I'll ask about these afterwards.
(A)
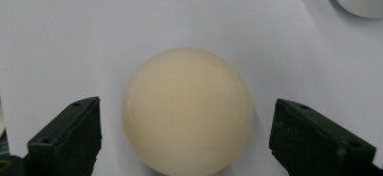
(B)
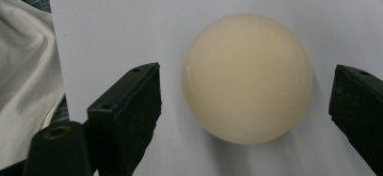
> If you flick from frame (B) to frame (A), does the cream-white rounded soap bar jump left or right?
left
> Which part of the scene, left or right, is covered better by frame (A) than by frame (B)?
right
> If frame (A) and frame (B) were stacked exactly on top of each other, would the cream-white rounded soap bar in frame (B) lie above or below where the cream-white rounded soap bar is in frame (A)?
above
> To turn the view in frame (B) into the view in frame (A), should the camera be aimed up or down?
up
